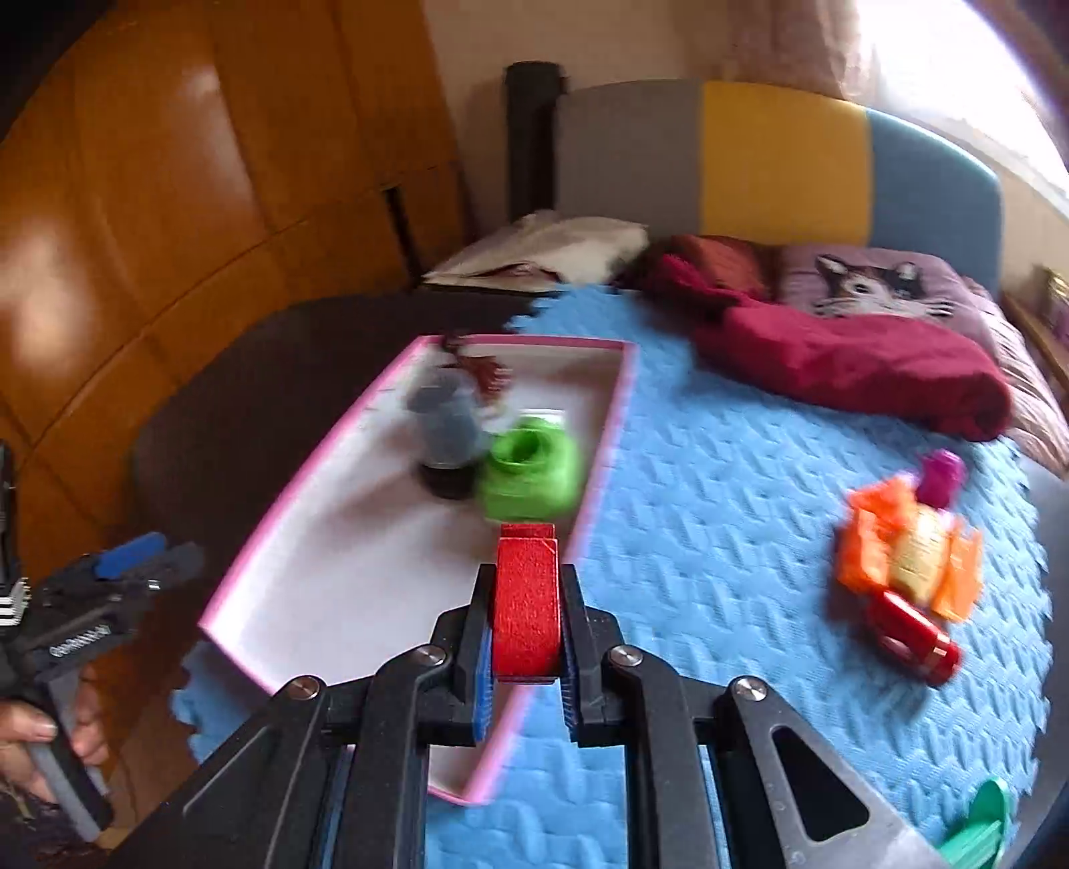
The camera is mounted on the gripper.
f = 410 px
Input: Next: the maroon cloth or the red block, which is closer to the camera?
Output: Looking at the maroon cloth and the red block, what sits nearer the lens is the red block.
Input: How far into the scene is the green toy, counting from the camera (cm)? A rough figure will do.
Output: Looking through the camera, the green toy is about 20 centimetres away.
Input: Can you tell me whether the mat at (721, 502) or the pink-rimmed white tray is closer to the camera?
Output: Checking the mat against the pink-rimmed white tray, the one with less depth is the mat.
